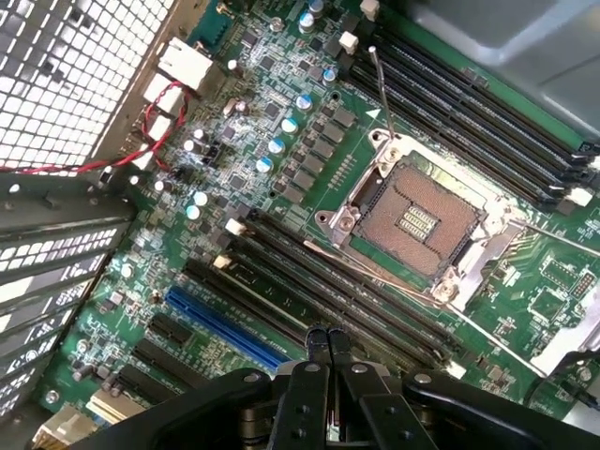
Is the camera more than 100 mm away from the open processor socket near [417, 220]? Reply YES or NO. YES
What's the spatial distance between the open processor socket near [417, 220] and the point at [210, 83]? The segment joining the open processor socket near [417, 220] and the point at [210, 83] has a length of 139 mm.
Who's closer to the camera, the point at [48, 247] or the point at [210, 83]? Between the point at [210, 83] and the point at [48, 247], the nearer to the camera turns out to be the point at [48, 247].
